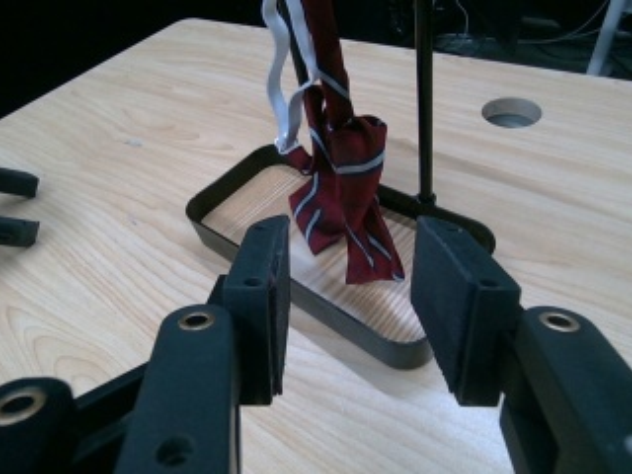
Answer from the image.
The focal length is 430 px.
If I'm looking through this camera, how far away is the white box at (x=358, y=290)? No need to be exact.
Can't see any white box
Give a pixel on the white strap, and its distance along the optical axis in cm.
(x=277, y=87), 24 cm
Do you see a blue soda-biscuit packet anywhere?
Nope
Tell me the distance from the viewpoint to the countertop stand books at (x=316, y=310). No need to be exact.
No countertop stand books in this image
